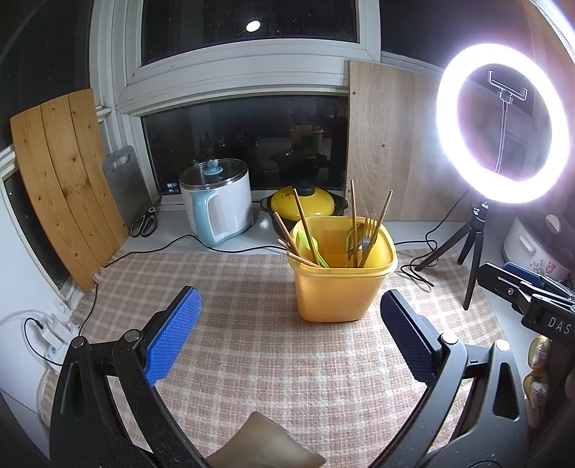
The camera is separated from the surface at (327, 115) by 0.535 metres.
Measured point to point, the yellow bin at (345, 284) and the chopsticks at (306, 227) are 0.100 metres apart.
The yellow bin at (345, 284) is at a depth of 0.263 metres.
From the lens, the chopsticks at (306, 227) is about 0.316 metres away.
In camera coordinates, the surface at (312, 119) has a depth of 0.543 metres.
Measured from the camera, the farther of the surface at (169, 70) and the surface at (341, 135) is the surface at (341, 135).
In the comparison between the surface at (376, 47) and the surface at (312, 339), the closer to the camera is the surface at (312, 339).
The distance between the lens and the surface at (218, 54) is 0.385 metres.
